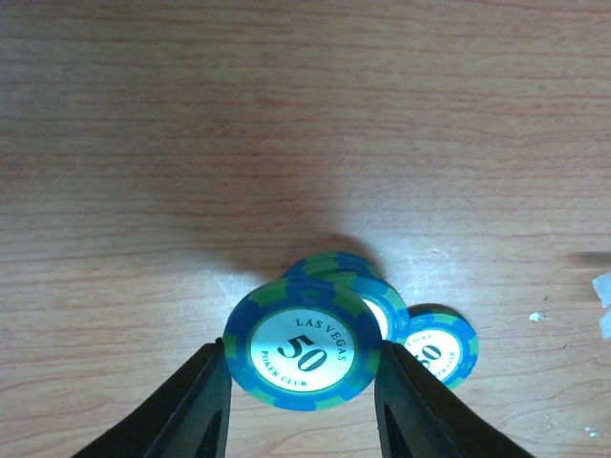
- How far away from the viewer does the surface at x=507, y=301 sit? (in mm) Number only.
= 131
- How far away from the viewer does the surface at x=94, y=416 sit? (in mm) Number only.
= 135
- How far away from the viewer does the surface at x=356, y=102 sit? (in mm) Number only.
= 102
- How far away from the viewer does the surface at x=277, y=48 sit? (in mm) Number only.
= 95
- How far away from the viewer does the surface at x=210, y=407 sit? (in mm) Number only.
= 77
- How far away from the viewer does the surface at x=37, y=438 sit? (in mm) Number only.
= 136
